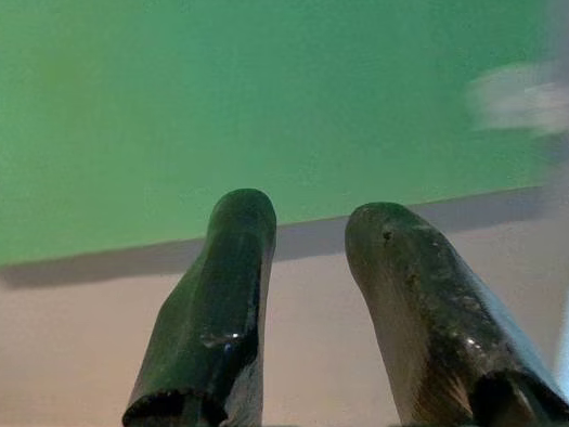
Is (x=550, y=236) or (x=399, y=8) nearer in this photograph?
(x=399, y=8)

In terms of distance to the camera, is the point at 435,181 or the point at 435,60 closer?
the point at 435,60

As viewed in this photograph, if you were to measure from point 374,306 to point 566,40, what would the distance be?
0.25 metres

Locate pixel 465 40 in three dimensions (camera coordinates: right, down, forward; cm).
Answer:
(10.7, -10.2, 25.5)

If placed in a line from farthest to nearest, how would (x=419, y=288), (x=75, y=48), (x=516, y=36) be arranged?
(x=75, y=48) > (x=516, y=36) > (x=419, y=288)

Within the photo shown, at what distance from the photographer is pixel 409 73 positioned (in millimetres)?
274

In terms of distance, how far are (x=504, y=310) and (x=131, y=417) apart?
57 millimetres

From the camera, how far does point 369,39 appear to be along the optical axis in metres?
0.27

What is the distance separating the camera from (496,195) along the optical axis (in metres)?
0.32

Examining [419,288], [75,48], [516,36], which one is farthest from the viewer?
[75,48]

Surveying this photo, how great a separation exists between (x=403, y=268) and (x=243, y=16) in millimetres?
248

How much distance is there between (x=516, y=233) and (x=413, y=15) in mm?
189

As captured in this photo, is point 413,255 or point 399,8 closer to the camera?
point 413,255

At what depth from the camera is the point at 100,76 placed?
31.6cm

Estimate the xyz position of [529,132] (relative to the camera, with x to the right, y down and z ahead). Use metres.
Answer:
(0.159, -0.053, 0.284)

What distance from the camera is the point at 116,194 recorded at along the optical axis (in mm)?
379

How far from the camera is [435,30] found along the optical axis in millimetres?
256

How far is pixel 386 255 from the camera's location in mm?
77

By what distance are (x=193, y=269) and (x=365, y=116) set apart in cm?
25.0

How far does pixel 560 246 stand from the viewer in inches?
13.50

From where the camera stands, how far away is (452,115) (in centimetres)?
28.5

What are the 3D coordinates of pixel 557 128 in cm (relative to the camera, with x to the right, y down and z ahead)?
(17.5, -5.5, 28.0)

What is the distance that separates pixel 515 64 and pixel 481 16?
3.7cm
